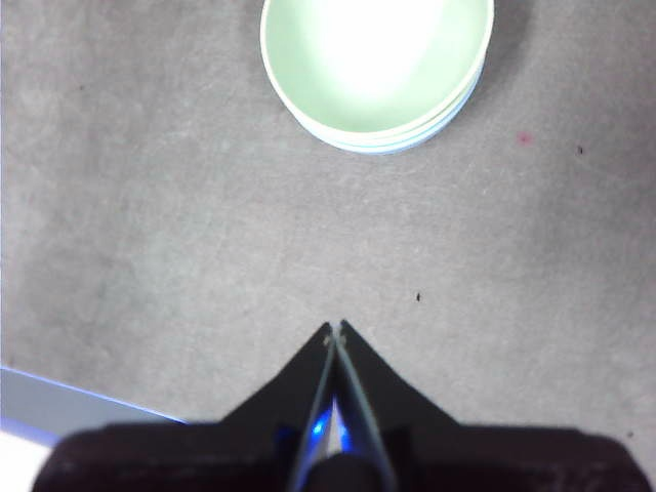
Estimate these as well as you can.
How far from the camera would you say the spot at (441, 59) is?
Depth: 32.3 cm.
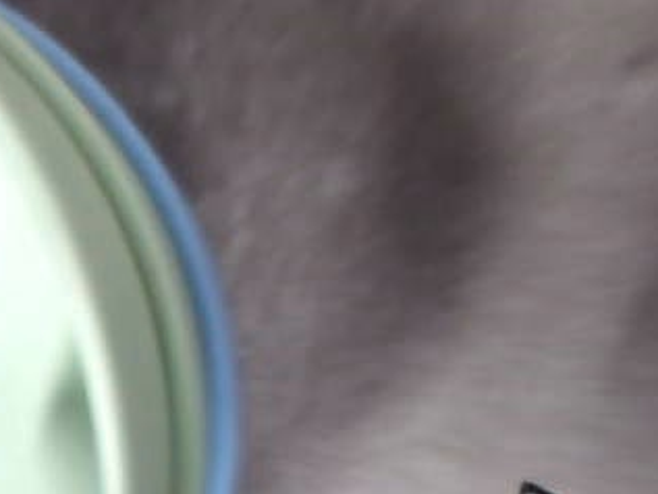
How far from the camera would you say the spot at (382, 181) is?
Depth: 18.0 cm.
